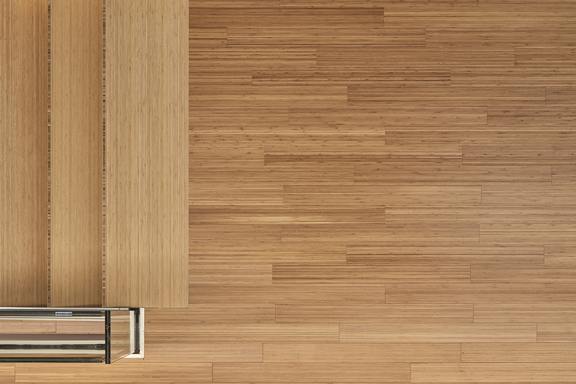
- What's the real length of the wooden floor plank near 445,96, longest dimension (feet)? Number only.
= 3.1
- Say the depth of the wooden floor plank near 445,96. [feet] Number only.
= 8.7
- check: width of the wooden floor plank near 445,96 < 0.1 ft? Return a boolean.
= False
